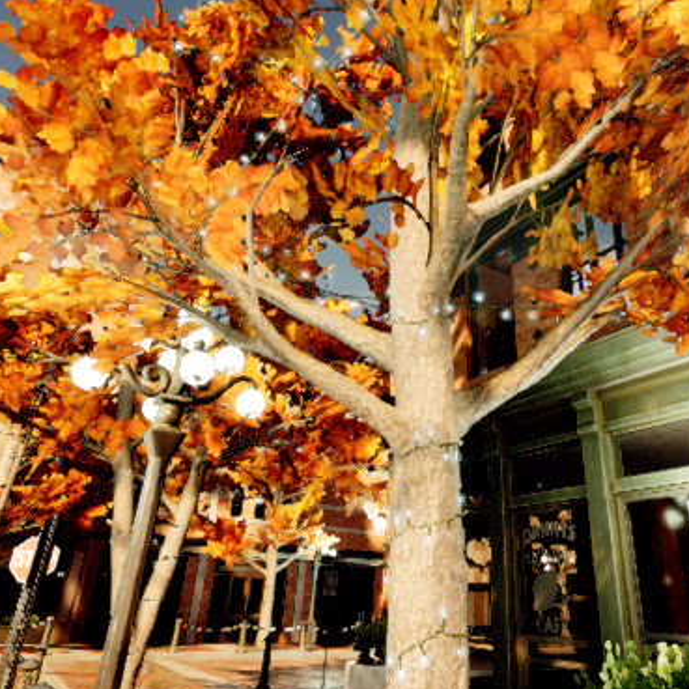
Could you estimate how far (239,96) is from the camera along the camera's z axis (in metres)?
9.74

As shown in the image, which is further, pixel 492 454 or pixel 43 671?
pixel 43 671

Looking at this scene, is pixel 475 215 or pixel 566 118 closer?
pixel 475 215

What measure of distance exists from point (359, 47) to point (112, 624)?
31.3 feet

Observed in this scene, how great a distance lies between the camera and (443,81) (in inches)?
97.9

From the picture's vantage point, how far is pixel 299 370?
8.80ft

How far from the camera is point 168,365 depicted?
5398 millimetres

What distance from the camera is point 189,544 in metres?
24.2

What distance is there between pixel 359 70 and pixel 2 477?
18.7 m

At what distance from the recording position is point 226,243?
2607 millimetres

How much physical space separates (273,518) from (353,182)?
67.6 feet

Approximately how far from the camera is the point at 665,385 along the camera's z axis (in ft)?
17.5

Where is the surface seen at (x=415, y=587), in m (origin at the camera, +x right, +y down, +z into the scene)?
(0.30, 0.95, 2.48)

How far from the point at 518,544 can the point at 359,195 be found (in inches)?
216

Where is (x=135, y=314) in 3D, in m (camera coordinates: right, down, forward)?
(-0.97, -0.16, 2.96)

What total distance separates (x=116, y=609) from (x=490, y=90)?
4.12 meters

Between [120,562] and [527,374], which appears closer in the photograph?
[527,374]

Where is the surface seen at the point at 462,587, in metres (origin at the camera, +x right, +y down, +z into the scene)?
(0.50, 0.98, 2.54)

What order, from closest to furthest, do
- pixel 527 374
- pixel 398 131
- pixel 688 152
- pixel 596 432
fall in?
pixel 688 152
pixel 527 374
pixel 398 131
pixel 596 432

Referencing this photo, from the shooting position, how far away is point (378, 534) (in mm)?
27735

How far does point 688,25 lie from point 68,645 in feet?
77.6

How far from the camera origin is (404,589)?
2.51 metres

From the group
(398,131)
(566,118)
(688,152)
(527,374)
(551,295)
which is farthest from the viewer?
(551,295)
